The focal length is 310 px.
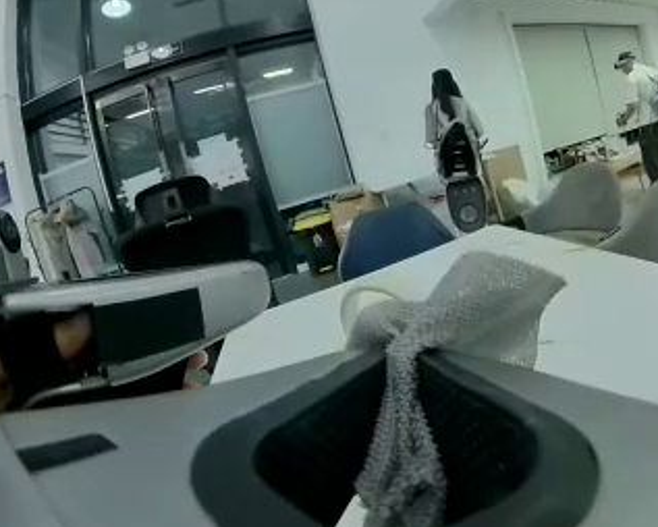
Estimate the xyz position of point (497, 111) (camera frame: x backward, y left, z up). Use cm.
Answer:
(-285.2, -183.6, 167.6)

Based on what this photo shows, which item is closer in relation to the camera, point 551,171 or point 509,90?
point 509,90

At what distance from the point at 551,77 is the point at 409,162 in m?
2.34

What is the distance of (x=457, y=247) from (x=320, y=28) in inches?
117.04

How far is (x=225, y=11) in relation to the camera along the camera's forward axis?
2.64 metres

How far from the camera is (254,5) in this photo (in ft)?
8.68

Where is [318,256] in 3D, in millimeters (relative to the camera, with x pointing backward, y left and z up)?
(-3130, 104, 69)

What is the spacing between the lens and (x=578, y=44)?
8.774 feet

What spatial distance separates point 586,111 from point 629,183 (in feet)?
3.96

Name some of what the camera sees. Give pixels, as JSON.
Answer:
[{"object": "cloth", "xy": [463, 295]}]

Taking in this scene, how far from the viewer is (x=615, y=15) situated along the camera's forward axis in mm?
2413

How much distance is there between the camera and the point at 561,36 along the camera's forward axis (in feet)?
8.68

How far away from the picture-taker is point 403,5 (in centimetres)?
248.2

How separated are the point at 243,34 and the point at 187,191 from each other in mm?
2582

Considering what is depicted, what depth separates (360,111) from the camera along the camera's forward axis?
284.8 cm

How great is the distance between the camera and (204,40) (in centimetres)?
268.1

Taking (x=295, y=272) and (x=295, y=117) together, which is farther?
(x=295, y=272)

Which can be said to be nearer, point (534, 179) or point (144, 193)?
point (144, 193)
